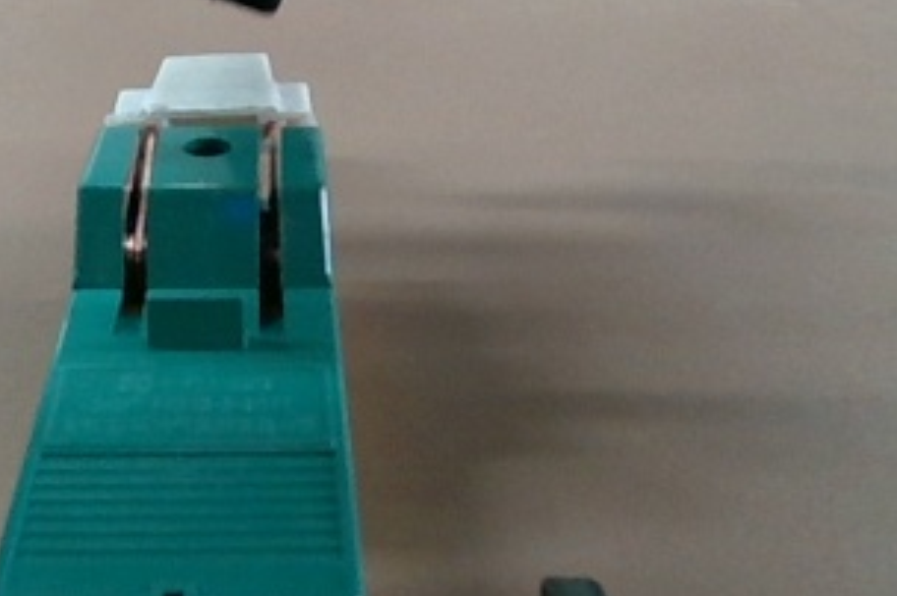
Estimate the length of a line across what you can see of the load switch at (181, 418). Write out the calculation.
Actual span ≈ 4.3 cm
Edges: (36, 418), (349, 418)
Span in the image = 349 − 36 = 313 px
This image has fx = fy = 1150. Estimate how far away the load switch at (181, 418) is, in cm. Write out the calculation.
Depth = focal length × actual span ÷ span in the image = 1150 × 4.3 ÷ 313 = 15.8 cm
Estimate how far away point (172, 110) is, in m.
0.218
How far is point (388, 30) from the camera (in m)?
0.435
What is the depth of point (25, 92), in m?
0.367
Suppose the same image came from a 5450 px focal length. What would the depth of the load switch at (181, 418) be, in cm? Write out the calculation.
Depth = focal length × actual span ÷ span in the image = 5450 × 4.3 ÷ 313 = 74.9 cm
